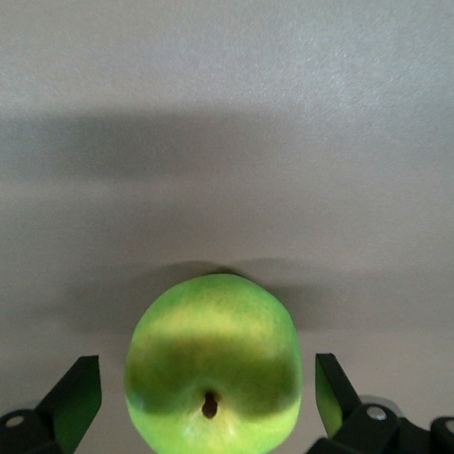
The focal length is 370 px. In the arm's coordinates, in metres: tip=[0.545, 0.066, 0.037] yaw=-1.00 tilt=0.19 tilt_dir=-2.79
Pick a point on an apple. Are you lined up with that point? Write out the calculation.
Apple: pixel (212, 374)
Where the gripper would land: (207, 361)
Gap right in the image: about 0.005 m
Gap up in the image: about 0.015 m (as if seen from straight overhead; perspective puts the point's pixel below the landing spot)
Image right, in the arm's axes = (cos(yaw), sin(yaw)) = (cos(-1.00), sin(-1.00)) = (0.540, -0.841)
Image up, in the arm's axes = (-sin(yaw), cos(yaw)) = (0.841, 0.540)
Move = gap right * image right + gap up * image up = 0.005 * (0.540, -0.841) + 0.015 * (0.841, 0.540) = (0.015, 0.004) m
New position = tip + move = (0.545, 0.066) + (0.015, 0.004) = (0.560, 0.070) m
Length of the move = sqrt(0.015^2 + 0.004^2) = 0.016 m
Lined up (within 0.02 m)? 0.016 < 0.02, so yes
